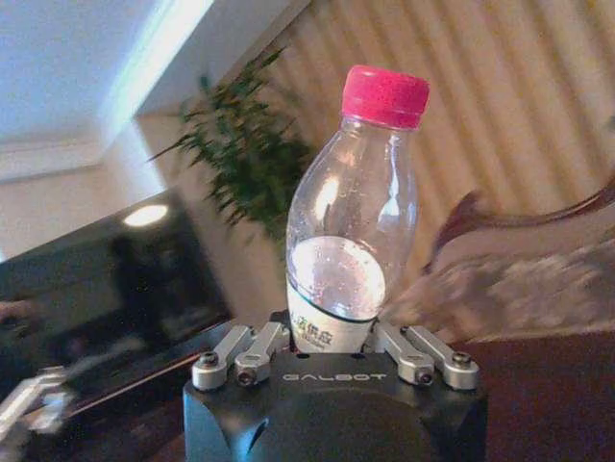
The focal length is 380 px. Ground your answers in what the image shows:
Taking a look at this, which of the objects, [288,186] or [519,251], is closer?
[519,251]

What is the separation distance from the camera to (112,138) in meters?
2.92

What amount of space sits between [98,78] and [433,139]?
7.184ft

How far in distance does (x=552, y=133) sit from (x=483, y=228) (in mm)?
651

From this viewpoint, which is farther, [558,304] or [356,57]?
[356,57]

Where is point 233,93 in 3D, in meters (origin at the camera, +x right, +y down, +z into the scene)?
(-0.422, -0.833, 2.242)

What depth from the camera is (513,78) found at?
182.6 cm

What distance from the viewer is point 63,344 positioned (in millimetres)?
2168

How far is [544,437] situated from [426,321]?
1138 millimetres

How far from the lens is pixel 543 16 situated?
1.68 meters

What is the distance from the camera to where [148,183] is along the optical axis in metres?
2.79

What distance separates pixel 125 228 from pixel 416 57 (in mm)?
2027

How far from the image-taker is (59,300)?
7.452 ft

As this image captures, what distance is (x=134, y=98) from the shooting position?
257.1 cm

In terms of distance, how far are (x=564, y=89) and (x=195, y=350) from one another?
2457mm

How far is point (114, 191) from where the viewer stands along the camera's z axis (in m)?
3.20

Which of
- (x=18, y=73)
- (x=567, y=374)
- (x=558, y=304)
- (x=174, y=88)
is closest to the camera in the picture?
(x=567, y=374)

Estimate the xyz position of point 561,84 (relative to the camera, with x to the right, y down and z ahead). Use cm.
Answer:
(118.8, -68.5, 171.5)

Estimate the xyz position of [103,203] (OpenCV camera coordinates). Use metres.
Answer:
(-1.688, -0.249, 3.146)

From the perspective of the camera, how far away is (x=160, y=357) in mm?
2350

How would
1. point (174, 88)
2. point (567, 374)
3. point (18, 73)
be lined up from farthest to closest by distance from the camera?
point (174, 88), point (18, 73), point (567, 374)

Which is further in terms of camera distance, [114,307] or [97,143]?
[97,143]

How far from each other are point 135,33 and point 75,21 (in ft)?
1.14
